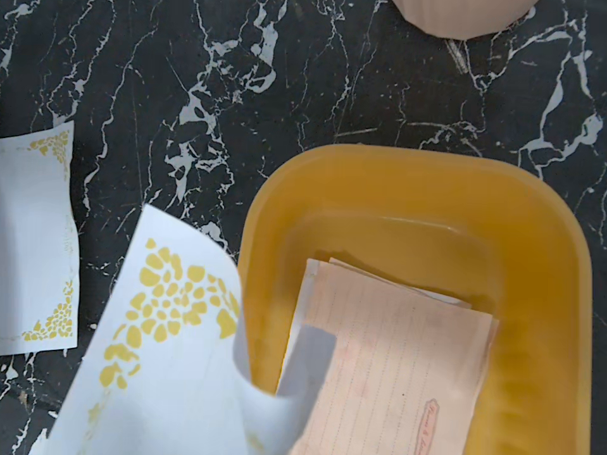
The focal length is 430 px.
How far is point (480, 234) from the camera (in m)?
0.25
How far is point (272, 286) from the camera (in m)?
0.25
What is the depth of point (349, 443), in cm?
23.4
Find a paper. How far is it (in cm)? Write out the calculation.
Position in the image: (29, 161)
Edges: (20, 136), (44, 349)
Apparent span = sqrt((44 - 20)^2 + (349 - 136)^2) = 214 px
Real span: about 14.5 cm
Distance = focal length * real span / apparent span = 430 * 14.5 / 214 = 29.1 cm
